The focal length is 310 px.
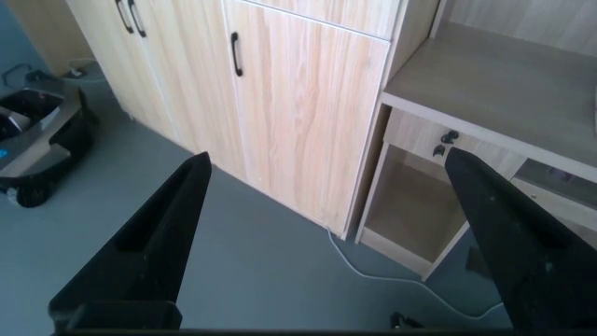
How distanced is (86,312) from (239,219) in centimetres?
108.5

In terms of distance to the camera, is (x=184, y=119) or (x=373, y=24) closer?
(x=373, y=24)

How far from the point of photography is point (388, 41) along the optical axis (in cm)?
55.9

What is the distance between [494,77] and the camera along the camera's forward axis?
666mm

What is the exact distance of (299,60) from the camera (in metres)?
0.683

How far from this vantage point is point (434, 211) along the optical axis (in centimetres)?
104.1

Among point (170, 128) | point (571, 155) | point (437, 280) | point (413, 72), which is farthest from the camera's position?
point (170, 128)

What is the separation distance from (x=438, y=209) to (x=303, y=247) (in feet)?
1.587

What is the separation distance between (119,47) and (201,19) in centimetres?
46.4

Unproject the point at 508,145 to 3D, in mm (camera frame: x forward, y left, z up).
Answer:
(556, -388, 55)

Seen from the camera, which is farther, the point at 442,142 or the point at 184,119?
the point at 184,119

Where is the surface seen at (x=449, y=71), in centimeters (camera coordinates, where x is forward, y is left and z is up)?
(68.1, -34.2, 23.4)

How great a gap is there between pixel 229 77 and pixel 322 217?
532 millimetres

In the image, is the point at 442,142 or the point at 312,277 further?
the point at 312,277

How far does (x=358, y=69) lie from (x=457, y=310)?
31.49 inches

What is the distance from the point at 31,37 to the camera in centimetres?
143.3

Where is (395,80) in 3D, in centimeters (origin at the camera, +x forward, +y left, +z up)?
(65.4, -21.0, 20.3)

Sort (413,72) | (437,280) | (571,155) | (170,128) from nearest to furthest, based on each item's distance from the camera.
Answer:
1. (571,155)
2. (413,72)
3. (437,280)
4. (170,128)

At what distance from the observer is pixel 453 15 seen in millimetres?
819

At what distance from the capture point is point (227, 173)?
125.8 centimetres

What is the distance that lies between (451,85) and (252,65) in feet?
1.527

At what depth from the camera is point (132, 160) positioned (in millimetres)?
1283

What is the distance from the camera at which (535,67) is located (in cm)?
69.0
